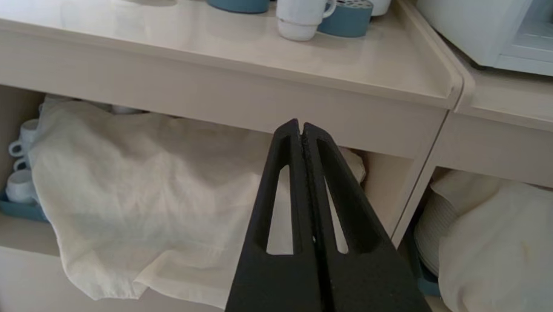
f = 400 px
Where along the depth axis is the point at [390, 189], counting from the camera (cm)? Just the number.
67.5
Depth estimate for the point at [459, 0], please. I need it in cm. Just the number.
69.5
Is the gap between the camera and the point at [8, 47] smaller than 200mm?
no
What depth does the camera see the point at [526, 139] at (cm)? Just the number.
54.5
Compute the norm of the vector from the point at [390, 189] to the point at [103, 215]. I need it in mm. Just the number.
578
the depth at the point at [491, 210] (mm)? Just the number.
746
